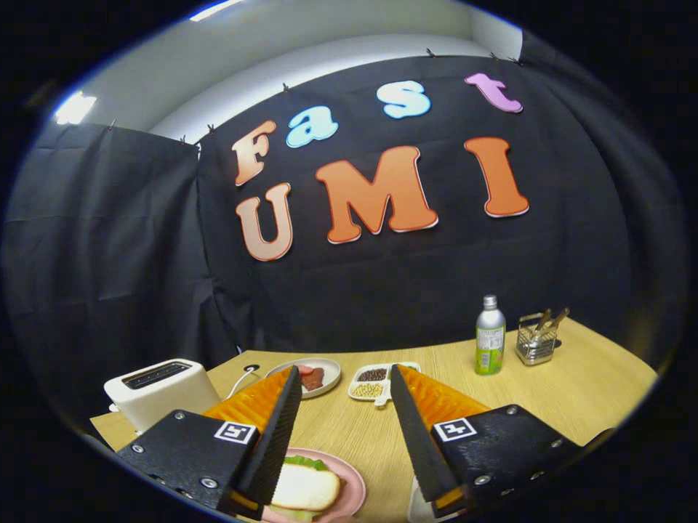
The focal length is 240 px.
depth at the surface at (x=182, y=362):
33.3 centimeters.
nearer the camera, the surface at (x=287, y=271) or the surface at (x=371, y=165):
The surface at (x=371, y=165).
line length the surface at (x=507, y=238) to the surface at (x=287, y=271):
79.2 centimeters.
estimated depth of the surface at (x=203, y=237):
110.5 centimeters.
